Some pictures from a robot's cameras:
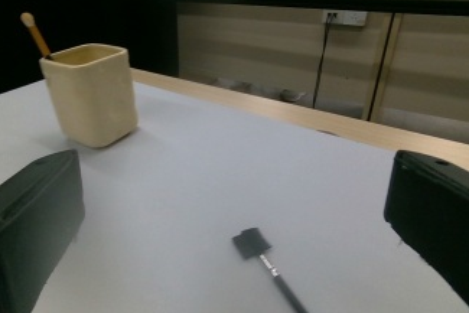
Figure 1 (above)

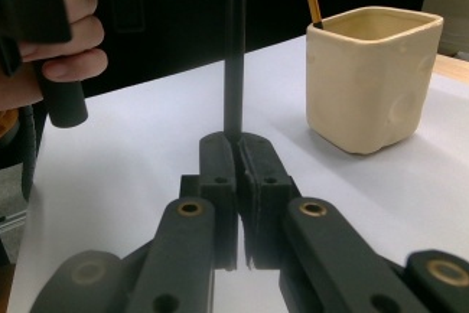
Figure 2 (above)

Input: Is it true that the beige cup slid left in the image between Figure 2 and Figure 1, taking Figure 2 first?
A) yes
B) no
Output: A) yes
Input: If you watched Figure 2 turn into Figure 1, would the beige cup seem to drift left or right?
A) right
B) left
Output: B) left
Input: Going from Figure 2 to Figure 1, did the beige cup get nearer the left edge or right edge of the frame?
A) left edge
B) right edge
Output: A) left edge
